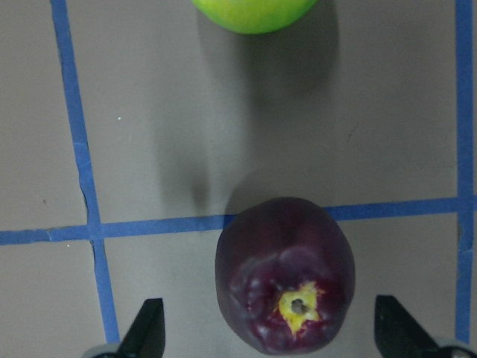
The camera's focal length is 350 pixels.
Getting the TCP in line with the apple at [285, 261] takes 1 centimetre right and 2 centimetres up.
